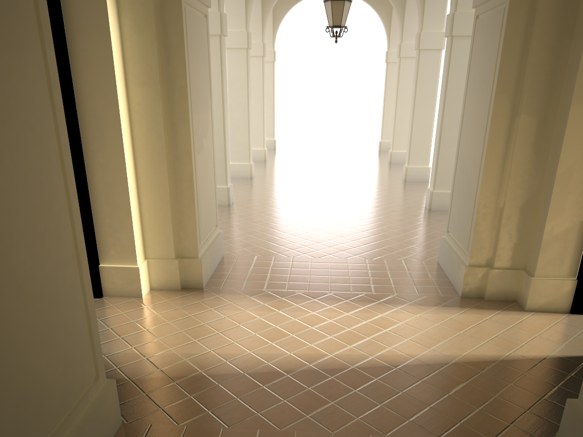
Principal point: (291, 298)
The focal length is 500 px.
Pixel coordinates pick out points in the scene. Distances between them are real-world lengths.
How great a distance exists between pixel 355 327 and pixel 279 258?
268 centimetres

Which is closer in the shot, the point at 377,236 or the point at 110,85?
the point at 110,85

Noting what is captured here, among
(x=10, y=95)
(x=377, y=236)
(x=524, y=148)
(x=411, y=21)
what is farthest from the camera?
(x=411, y=21)

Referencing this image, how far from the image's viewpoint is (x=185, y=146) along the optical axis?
245 inches

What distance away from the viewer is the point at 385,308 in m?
6.34

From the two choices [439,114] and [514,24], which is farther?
[439,114]

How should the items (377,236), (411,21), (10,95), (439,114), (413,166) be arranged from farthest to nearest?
(411,21), (413,166), (439,114), (377,236), (10,95)

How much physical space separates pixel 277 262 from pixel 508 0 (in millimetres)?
4491

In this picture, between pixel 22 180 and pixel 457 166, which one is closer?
pixel 22 180

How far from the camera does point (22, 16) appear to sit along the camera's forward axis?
2688 mm

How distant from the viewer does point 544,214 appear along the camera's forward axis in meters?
5.97

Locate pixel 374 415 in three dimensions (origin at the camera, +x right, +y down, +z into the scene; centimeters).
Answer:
(71, 100, 426)

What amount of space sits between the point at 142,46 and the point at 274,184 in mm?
8664

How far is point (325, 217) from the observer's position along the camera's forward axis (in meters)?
10.8

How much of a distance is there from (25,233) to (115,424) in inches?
72.3

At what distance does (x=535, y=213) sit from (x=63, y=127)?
538 centimetres

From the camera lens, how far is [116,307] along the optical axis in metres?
6.28

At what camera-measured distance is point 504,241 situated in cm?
633

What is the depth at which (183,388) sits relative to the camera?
4607 mm

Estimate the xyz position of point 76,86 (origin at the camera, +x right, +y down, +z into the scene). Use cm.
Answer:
(-243, -239, 564)

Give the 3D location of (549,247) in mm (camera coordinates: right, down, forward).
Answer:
(3117, -606, 6019)

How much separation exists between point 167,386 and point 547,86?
5.24 metres

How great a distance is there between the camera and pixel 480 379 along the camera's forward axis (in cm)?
480
